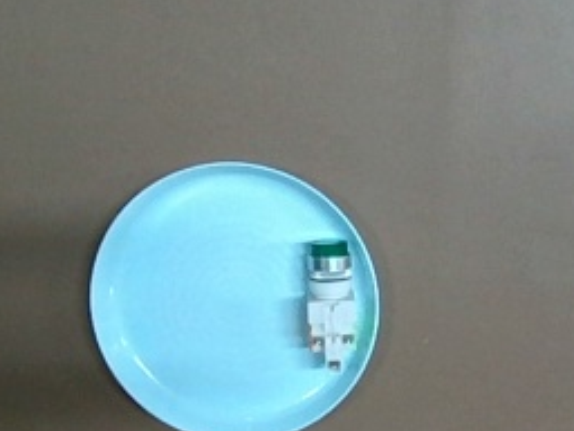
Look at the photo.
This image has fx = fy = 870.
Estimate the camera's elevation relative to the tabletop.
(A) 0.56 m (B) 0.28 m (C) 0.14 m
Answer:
A
